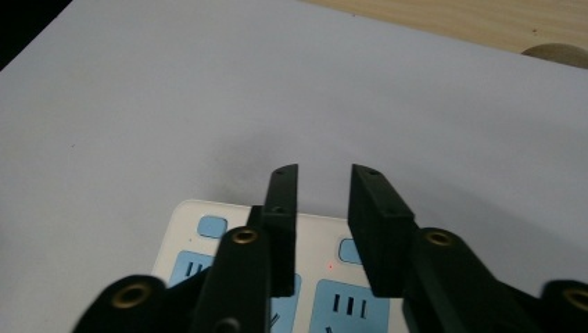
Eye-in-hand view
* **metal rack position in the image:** can't see any metal rack
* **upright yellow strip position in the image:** not visible
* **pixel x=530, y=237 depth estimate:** 154 millimeters
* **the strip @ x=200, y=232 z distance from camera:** 176 millimeters
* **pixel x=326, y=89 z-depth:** 229 millimeters
